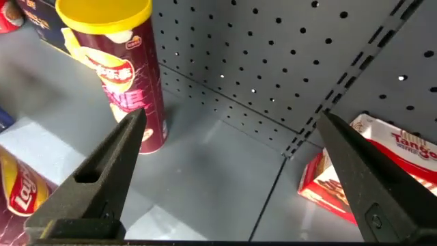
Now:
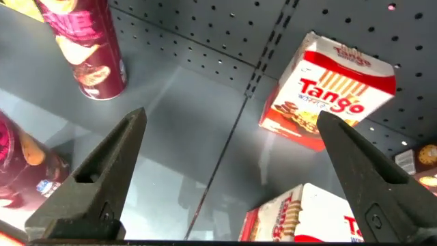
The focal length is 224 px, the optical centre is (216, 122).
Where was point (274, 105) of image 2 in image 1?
[317, 180]
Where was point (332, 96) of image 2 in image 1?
hidden
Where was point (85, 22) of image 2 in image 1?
[138, 97]
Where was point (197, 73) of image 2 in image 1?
[236, 129]
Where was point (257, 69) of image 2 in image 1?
[299, 134]
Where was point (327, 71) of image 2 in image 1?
hidden
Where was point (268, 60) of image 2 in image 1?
[312, 128]
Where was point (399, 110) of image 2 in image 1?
out of view
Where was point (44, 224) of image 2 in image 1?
on the gripper
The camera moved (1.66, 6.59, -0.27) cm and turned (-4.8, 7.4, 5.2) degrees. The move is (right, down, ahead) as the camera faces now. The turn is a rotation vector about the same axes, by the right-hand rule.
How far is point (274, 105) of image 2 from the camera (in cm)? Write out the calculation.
In image 1: (317, 180)
Lens distortion: small
Without the rotation = (317, 180) rotated by (4.8, -7.4, -5.2) degrees = (286, 151)
Parallax in y = 151 − 105 = 46 px
Pixels from centre = 151 − 122 = 29 px
Depth = (focal length × move down − pixels from centre × move ahead) / parallax = (224 × 6.59 − 29 × (-0.27)) / 46 = (1476.16 − (-7.83)) / 46 = 1483.99 / 46 = 32.3 cm
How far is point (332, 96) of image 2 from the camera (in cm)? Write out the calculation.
In image 1: hidden, so can't triangulate
Depth by eye ≈ 27.5 cm
